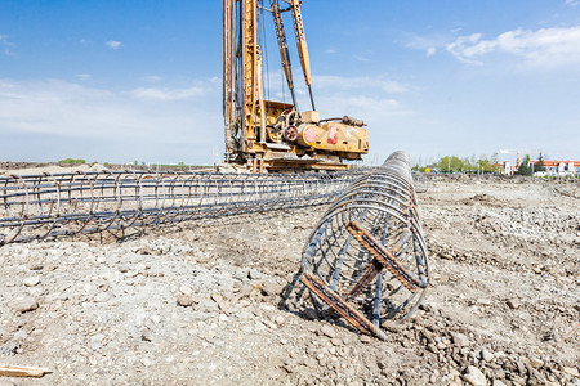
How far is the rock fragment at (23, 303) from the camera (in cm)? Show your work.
Edge pixels: (10, 307), (38, 301)
Physical size ≈ 23.3 cm
Size in pixels = √((38 - 10)² + (307 - 301)²) = 29 px
Focal length ≈ 340 px
Distance from the camera = focal length × physical size / size in pixels = 340 × 23.3 / 29 = 273.2 cm
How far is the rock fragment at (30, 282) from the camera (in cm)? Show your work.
Edge pixels: (23, 283), (40, 280)
Physical size ≈ 16.3 cm
Size in pixels = √((40 - 23)² + (283 - 280)²) = 17 px
Distance from the camera = focal length × physical size / size in pixels = 340 × 16.3 / 17 = 326.0 cm
